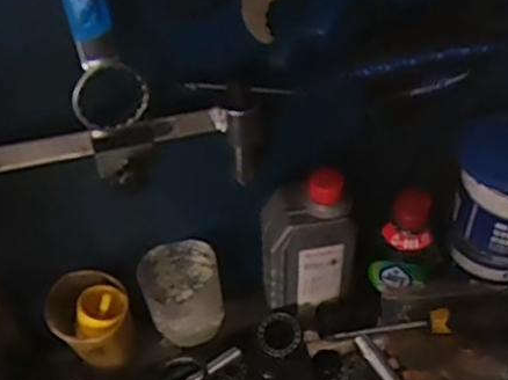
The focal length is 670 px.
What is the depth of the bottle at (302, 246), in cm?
62.9
